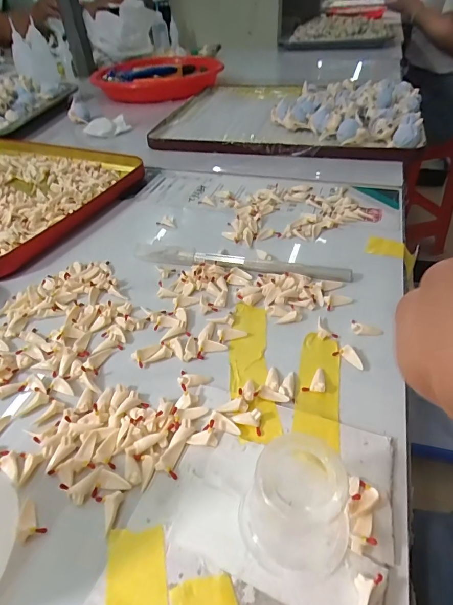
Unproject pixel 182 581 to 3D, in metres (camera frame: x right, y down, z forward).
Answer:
(-0.015, 0.093, 0.126)

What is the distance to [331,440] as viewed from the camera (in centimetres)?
16.1

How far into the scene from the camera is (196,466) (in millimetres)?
156

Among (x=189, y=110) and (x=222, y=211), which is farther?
(x=189, y=110)

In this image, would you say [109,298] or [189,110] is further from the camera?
[189,110]

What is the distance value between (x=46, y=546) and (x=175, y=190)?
0.296 m

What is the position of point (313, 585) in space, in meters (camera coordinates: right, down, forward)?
(0.028, 0.091, 0.122)

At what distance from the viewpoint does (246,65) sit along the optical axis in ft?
3.068

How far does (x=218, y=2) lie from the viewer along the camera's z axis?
94.0cm

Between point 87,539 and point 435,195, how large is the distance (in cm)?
217.9

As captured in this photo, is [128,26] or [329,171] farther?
[128,26]

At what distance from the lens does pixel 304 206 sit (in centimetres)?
31.9

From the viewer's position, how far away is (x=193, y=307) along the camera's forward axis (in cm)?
23.3

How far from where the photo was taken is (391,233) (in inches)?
11.13

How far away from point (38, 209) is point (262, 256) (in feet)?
0.654

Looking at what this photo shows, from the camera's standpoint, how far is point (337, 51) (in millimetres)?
850

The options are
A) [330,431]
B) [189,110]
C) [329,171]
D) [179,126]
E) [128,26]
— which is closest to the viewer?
[330,431]

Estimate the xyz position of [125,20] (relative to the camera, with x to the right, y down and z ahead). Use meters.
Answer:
(-0.195, -0.545, 0.731)

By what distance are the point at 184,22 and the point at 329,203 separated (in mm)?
1019

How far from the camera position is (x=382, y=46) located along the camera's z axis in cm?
83.3

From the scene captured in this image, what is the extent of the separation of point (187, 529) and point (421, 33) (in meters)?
1.610

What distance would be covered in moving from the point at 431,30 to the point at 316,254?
57.38 inches

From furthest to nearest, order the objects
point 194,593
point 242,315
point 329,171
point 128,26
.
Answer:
point 128,26, point 329,171, point 242,315, point 194,593
